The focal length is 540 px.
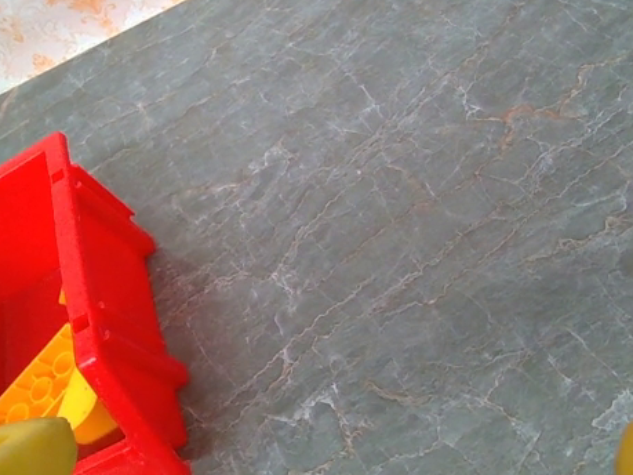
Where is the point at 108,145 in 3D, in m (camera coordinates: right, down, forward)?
(-0.151, -0.066, 0.399)

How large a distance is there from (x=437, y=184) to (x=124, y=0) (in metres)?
0.353

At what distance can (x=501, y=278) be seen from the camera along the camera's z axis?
245 mm

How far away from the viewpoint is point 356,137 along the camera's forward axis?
32.0cm

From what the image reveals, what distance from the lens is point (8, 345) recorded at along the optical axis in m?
0.323

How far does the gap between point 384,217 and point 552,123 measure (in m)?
0.101

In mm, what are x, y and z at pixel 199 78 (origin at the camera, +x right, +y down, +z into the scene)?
(-86, -117, 402)

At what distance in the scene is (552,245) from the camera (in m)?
0.244

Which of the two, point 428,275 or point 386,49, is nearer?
point 428,275

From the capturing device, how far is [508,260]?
24.9 cm

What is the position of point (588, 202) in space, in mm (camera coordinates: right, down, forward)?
(129, -17, 249)

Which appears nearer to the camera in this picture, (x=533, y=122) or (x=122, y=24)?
(x=533, y=122)

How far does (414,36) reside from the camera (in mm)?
346

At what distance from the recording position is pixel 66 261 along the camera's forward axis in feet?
0.768

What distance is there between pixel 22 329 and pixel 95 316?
141 millimetres

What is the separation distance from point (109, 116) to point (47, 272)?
0.139m

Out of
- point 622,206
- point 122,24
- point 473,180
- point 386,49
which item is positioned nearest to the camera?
point 622,206

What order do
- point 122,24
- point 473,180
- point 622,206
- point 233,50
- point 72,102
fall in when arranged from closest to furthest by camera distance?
point 622,206
point 473,180
point 233,50
point 72,102
point 122,24

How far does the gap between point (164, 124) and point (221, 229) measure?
114 mm

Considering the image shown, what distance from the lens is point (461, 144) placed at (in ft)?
0.954

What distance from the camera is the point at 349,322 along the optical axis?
26.2 centimetres

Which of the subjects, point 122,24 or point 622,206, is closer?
point 622,206

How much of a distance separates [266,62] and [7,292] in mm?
224
